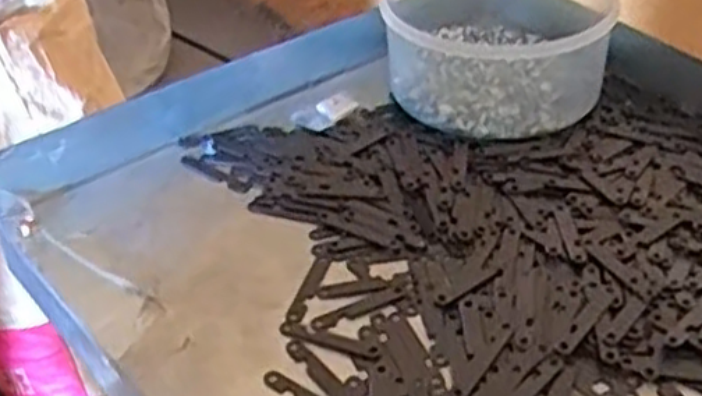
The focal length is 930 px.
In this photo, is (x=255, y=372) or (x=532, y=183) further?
(x=532, y=183)

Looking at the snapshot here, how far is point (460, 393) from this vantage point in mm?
419

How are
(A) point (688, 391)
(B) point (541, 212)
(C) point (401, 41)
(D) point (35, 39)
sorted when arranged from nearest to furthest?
(A) point (688, 391), (B) point (541, 212), (C) point (401, 41), (D) point (35, 39)

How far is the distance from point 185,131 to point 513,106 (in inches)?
8.26

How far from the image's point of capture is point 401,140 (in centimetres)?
58.0

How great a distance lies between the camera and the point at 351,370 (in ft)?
1.431

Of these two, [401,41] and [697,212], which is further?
[401,41]

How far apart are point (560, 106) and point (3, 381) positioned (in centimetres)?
103.7

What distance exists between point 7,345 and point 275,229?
0.915 m

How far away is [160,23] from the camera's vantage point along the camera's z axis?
236.5 centimetres

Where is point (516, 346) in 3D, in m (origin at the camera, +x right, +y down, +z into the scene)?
(0.077, 0.069, 0.436)

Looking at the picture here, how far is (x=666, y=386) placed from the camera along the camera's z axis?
1.379 ft

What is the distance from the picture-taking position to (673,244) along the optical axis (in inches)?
19.27

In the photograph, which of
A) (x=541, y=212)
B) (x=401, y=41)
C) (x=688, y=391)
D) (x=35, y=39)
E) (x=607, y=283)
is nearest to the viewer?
(x=688, y=391)

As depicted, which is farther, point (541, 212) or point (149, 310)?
point (541, 212)

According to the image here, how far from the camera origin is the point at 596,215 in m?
0.511

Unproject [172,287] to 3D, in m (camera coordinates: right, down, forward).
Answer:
(-0.092, 0.046, 0.481)

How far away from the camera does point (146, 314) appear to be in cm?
46.3

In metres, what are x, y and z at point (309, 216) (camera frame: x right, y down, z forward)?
(-0.023, 0.011, 0.527)

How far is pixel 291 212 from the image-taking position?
1.754ft

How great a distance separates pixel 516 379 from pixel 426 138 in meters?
0.202

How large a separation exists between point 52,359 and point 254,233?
2.928 feet

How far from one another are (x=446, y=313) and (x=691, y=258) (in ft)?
0.437
